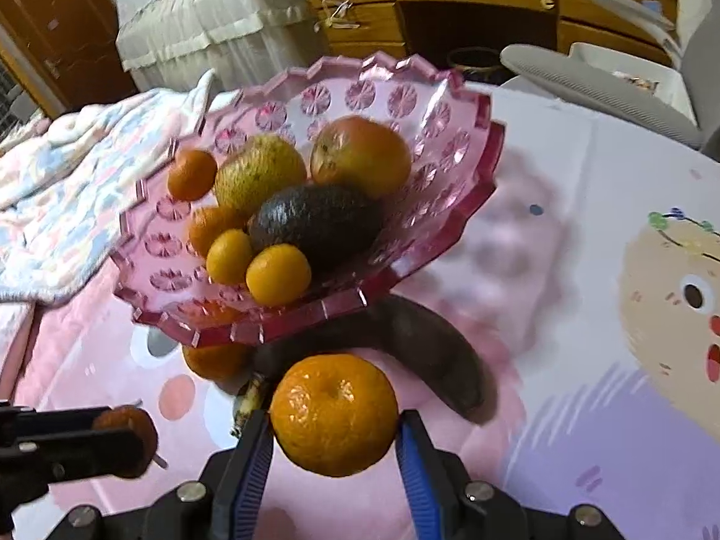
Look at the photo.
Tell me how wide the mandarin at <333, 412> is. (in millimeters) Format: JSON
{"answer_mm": 39}
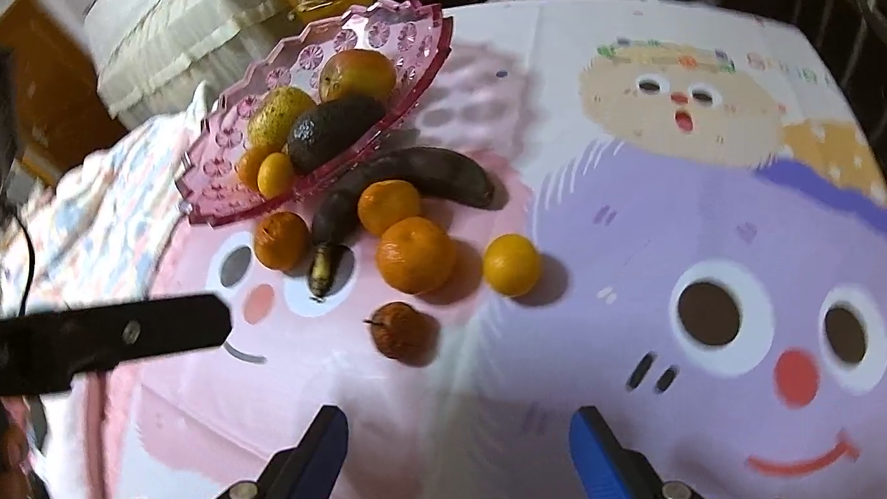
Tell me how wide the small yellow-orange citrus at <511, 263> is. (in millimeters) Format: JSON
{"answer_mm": 34}
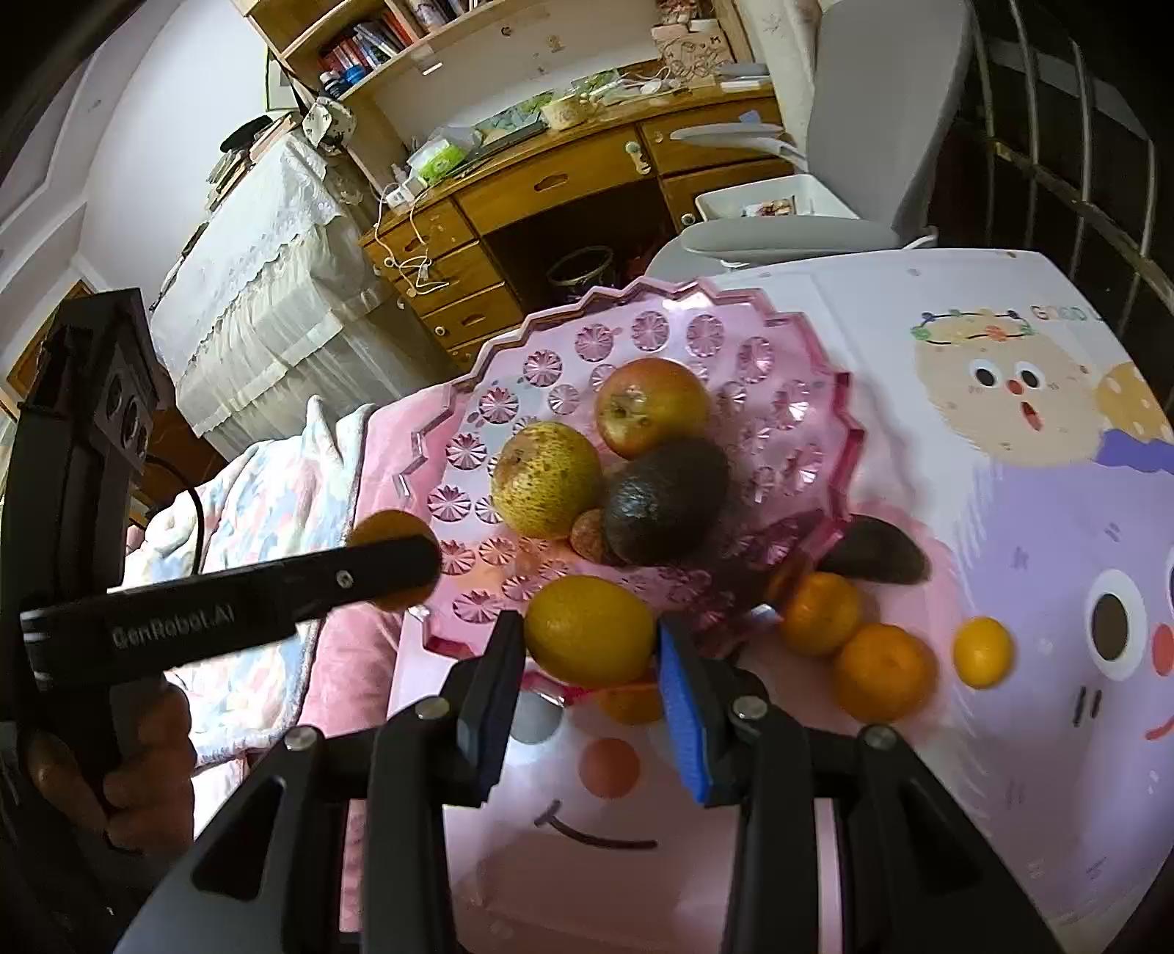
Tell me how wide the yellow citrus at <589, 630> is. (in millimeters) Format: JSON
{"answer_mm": 34}
